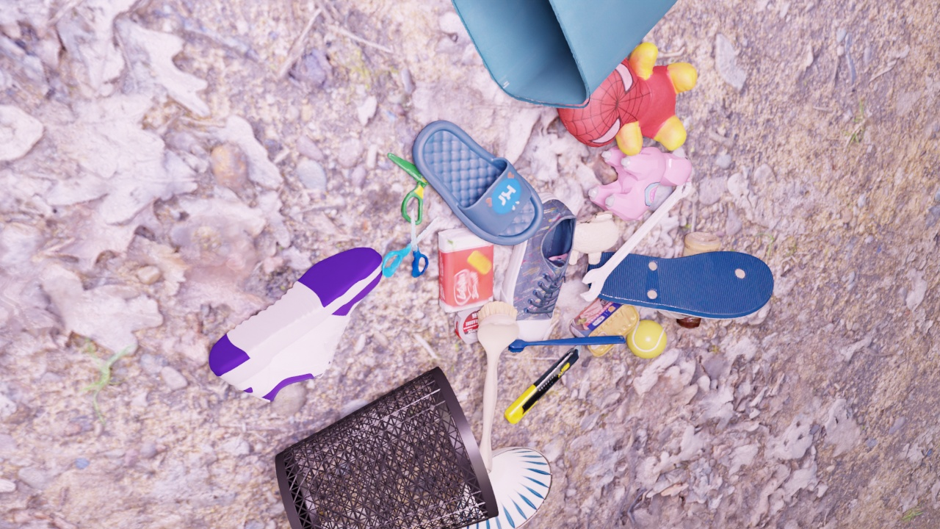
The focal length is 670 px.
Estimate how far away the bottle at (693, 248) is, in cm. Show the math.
Edges: (703, 231), (694, 328)
Real size across the line of sight ≈ 16.3 cm
Apparent size = √((703 − 694)² + (328 − 231)²) = 97 px
Distance = focal length × real size / apparent size = 670 × 16.3 / 97 = 112.6 cm
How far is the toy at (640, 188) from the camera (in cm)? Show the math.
Edges: (589, 196), (691, 164)
Real size across the line of sight ≈ 16.0 cm
Apparent size = √((691 − 589)² + (196 − 164)²) = 107 px
Distance = focal length × real size / apparent size = 670 × 16.0 / 107 = 100.2 cm
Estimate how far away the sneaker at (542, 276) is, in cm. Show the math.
Edges: (556, 198), (518, 338)
Real size across the line of sight ≈ 21.1 cm
Apparent size = √((556 − 518)² + (338 − 198)²) = 145 px
Distance = focal length × real size / apparent size = 670 × 21.1 / 145 = 97.5 cm
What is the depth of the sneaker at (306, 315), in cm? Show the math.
Edges: (224, 380), (381, 256)
Real size across the line of sight ≈ 25.3 cm
Apparent size = √((381 − 224)² + (380 − 256)²) = 200 px
Distance = focal length × real size / apparent size = 670 × 25.3 / 200 = 84.8 cm
